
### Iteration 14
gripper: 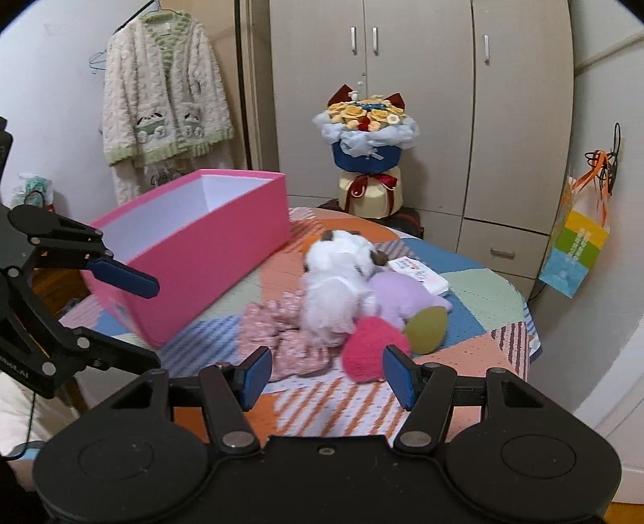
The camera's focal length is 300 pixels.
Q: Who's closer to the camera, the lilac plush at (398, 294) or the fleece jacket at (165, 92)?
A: Of the two, the lilac plush at (398, 294) and the fleece jacket at (165, 92), the one nearest the camera is the lilac plush.
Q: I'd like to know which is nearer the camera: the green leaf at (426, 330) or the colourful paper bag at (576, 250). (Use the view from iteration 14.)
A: Looking at the green leaf at (426, 330) and the colourful paper bag at (576, 250), what sits nearer the lens is the green leaf.
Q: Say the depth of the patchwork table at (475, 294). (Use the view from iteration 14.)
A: The camera sees the patchwork table at (475, 294) at a depth of 368 millimetres.

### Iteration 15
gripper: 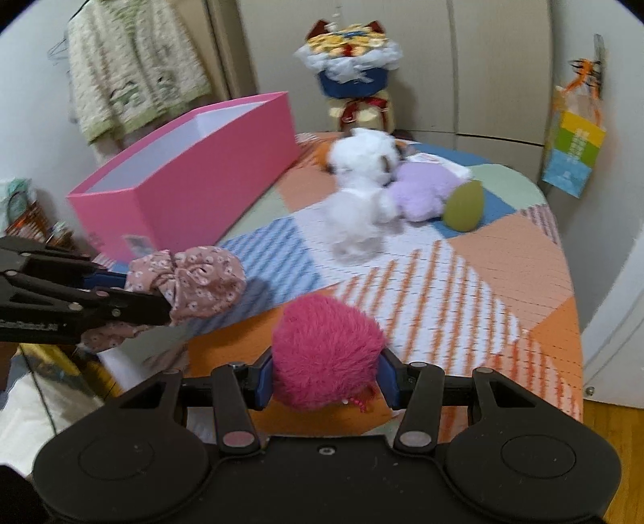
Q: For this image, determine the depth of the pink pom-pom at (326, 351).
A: The pink pom-pom at (326, 351) sits 122 millimetres from the camera.
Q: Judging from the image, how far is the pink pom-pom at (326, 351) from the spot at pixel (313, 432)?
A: As the crow flies, the pink pom-pom at (326, 351) to the spot at pixel (313, 432) is 73 millimetres.
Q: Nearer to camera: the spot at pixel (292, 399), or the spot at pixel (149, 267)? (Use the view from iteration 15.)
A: When the spot at pixel (292, 399) and the spot at pixel (149, 267) are compared by distance to the camera, the closer is the spot at pixel (292, 399).
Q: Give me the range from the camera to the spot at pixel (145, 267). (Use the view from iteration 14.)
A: The distance from the camera to the spot at pixel (145, 267) is 256 millimetres.

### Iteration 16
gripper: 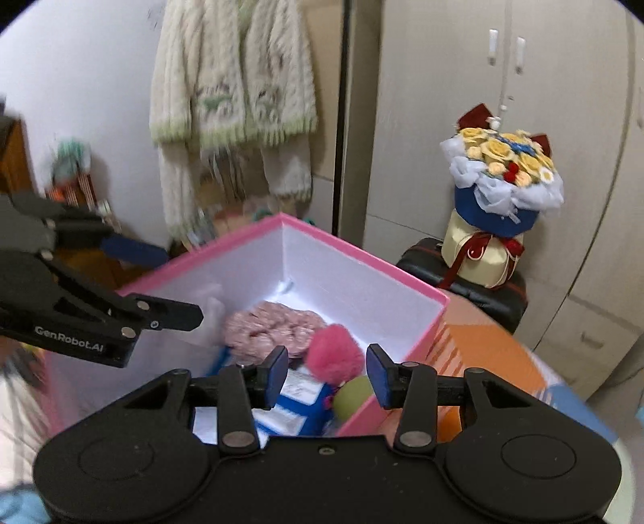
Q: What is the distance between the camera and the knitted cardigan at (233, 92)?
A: The camera sees the knitted cardigan at (233, 92) at a depth of 718 millimetres.
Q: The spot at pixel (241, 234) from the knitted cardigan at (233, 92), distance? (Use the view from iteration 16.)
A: The direct distance between the spot at pixel (241, 234) and the knitted cardigan at (233, 92) works out to 686 millimetres.

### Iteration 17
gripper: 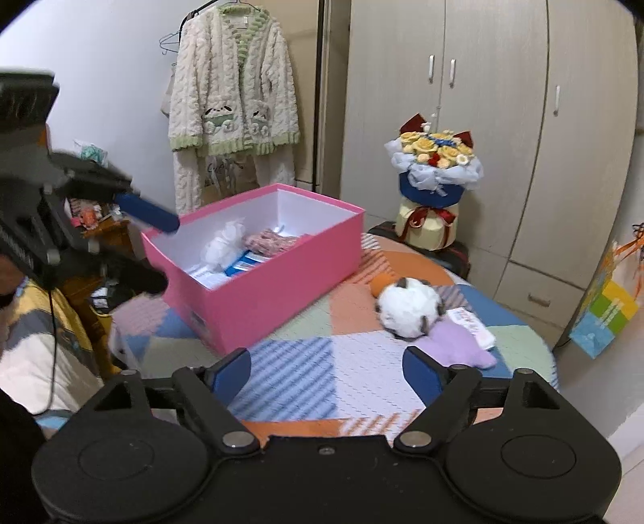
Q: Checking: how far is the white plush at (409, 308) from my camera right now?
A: The camera sees the white plush at (409, 308) at a depth of 352 millimetres.
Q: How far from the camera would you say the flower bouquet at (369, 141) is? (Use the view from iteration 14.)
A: The photo places the flower bouquet at (369, 141) at a depth of 678 millimetres.

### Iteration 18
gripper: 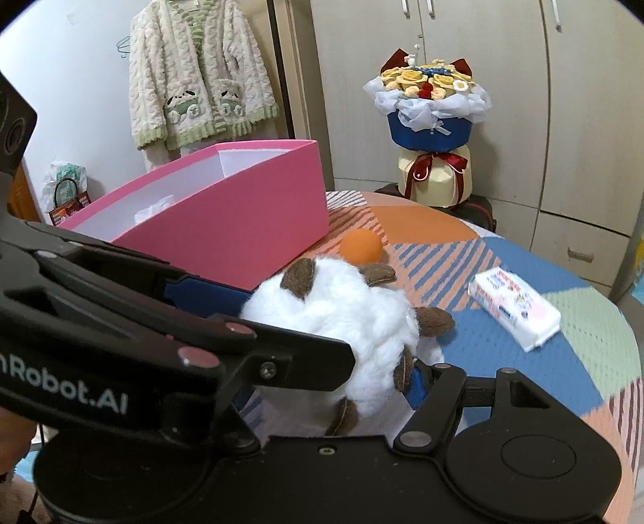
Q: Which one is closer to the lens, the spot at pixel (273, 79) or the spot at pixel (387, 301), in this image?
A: The nearer to the camera, of the spot at pixel (273, 79) and the spot at pixel (387, 301), is the spot at pixel (387, 301).
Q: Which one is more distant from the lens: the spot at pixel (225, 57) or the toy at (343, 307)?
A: Of the spot at pixel (225, 57) and the toy at (343, 307), the more remote from the camera is the spot at pixel (225, 57).
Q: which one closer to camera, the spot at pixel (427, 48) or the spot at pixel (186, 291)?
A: Of the two, the spot at pixel (427, 48) and the spot at pixel (186, 291), the one nearest the camera is the spot at pixel (186, 291).
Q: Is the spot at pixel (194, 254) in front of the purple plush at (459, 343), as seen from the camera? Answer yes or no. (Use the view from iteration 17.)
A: No

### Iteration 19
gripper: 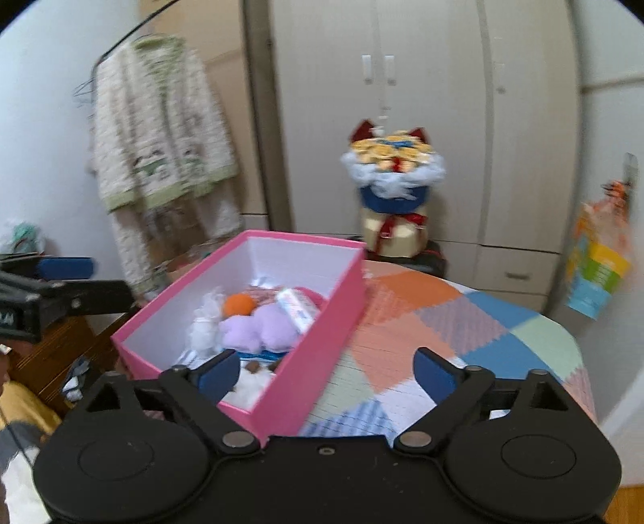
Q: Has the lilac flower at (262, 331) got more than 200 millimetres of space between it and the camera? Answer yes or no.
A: Yes
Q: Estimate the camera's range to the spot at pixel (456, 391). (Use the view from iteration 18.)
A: The estimated depth of the spot at pixel (456, 391) from the camera is 78 millimetres.
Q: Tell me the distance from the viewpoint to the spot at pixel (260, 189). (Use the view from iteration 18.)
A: Relative to the camera, the spot at pixel (260, 189) sits at a depth of 248 millimetres.
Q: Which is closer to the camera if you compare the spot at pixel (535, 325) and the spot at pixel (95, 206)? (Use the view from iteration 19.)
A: From the camera's viewpoint, the closer of the spot at pixel (535, 325) and the spot at pixel (95, 206) is the spot at pixel (535, 325).
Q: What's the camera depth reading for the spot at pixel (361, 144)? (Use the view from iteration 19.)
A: The z-distance from the camera to the spot at pixel (361, 144) is 720 millimetres.
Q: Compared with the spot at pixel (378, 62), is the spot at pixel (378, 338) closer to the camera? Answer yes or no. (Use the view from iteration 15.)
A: Yes
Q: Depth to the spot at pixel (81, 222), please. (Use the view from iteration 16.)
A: The spot at pixel (81, 222) has a depth from the camera of 150 millimetres.
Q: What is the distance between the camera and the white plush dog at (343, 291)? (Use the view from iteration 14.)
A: The depth of the white plush dog at (343, 291) is 254 millimetres.
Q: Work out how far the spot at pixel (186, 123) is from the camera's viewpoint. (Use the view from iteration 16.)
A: The camera is separated from the spot at pixel (186, 123) by 674 millimetres.
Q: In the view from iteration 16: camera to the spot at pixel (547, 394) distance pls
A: In camera coordinates, the spot at pixel (547, 394) has a depth of 277 millimetres.
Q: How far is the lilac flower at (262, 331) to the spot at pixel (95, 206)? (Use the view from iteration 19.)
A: As the crow flies, the lilac flower at (262, 331) to the spot at pixel (95, 206) is 1437 millimetres.
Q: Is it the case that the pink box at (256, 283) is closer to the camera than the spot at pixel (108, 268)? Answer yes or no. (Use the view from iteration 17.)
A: No
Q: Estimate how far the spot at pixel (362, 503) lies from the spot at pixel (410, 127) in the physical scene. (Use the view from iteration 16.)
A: The segment joining the spot at pixel (410, 127) and the spot at pixel (362, 503) has a length of 871 millimetres.
